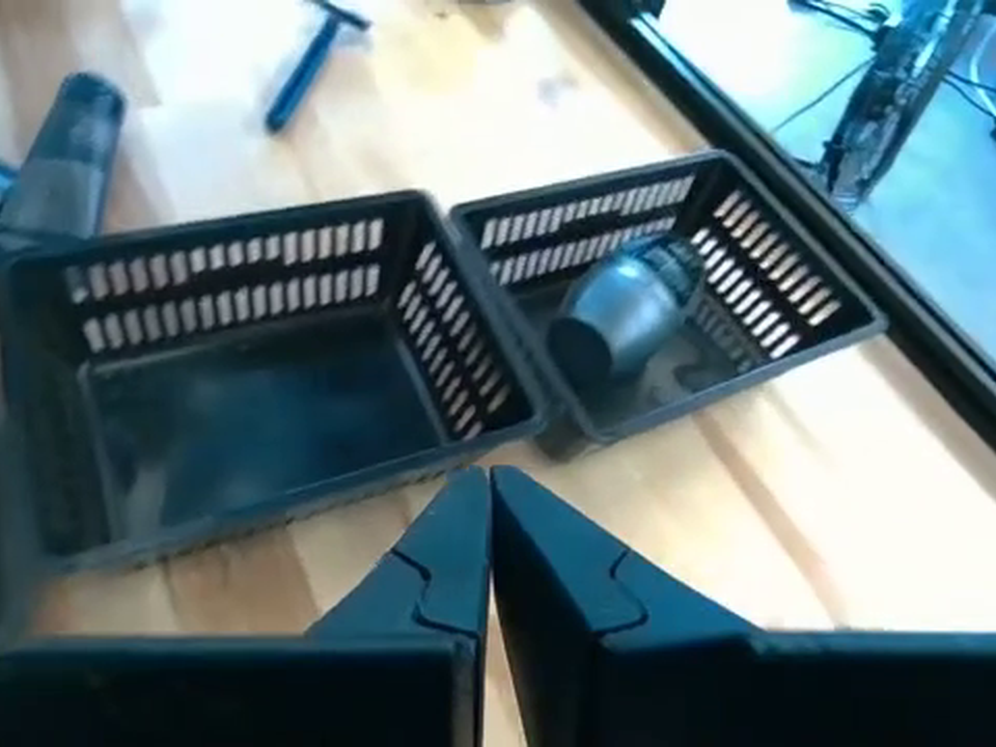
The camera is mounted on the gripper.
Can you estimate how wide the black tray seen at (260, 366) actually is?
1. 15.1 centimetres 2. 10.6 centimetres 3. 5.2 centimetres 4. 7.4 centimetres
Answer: 1
